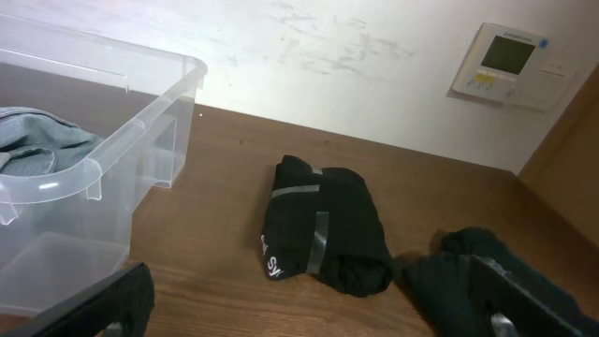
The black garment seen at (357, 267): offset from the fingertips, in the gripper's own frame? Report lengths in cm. In the end effector's own frame, reaching the black garment seen at (357, 267) takes a move of 5.6 cm right, 13.3 cm down and 14.9 cm forward.
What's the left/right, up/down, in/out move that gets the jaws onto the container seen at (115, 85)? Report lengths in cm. Head 23.3 cm left, 0.7 cm up and 31.8 cm forward.
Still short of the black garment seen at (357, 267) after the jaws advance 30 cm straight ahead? No
